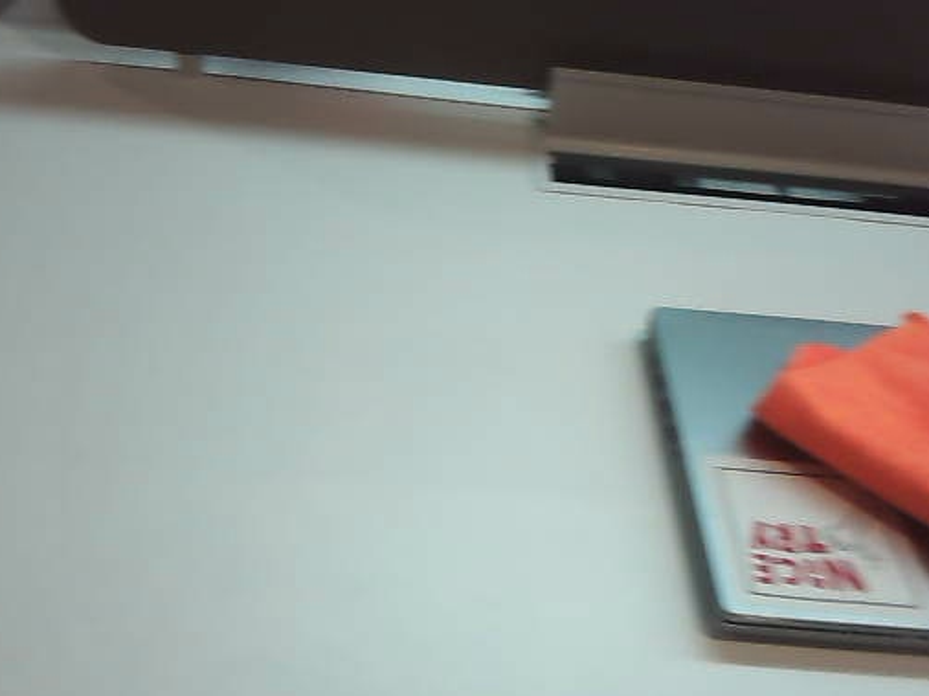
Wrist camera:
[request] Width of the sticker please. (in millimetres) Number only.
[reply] 82
